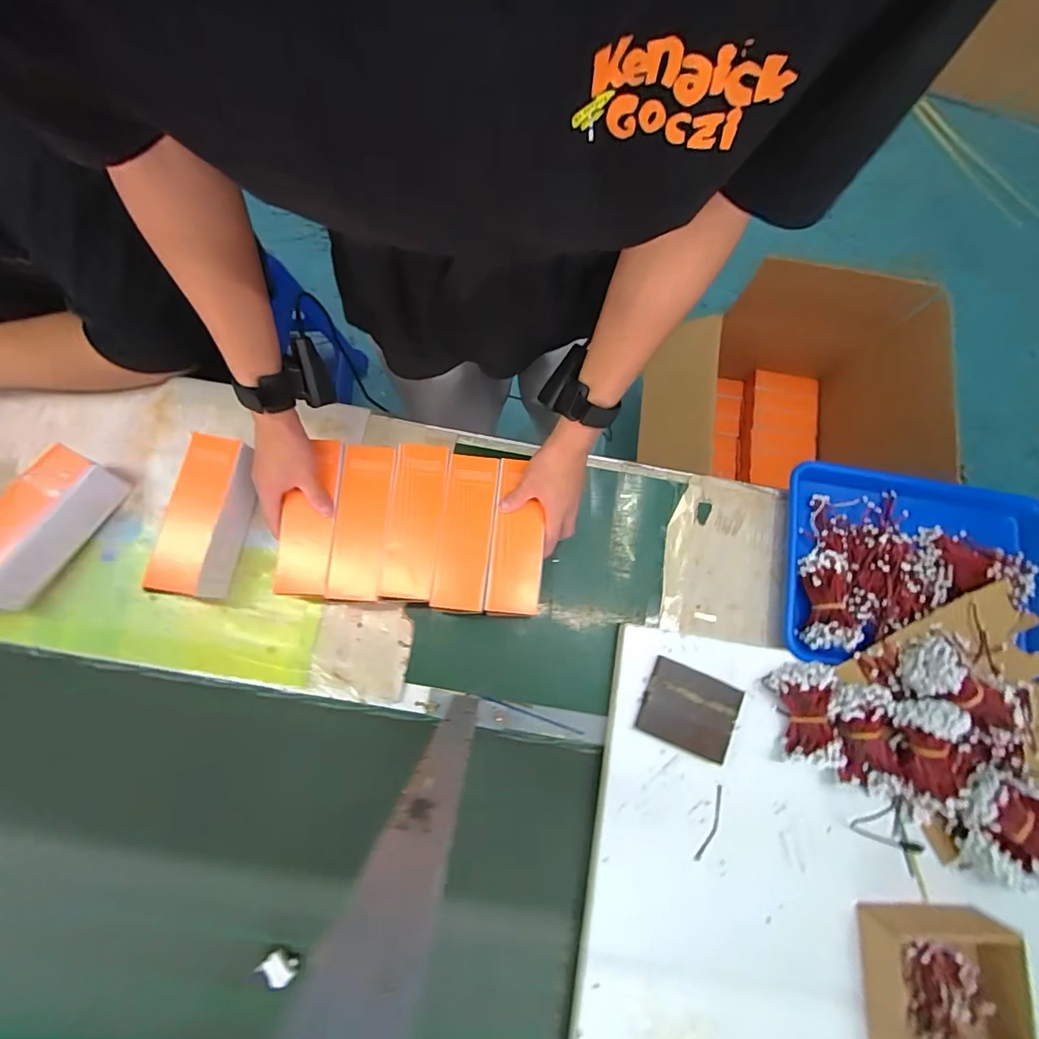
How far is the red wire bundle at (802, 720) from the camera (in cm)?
51.2
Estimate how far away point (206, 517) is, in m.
0.511
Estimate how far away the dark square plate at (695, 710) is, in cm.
52.4
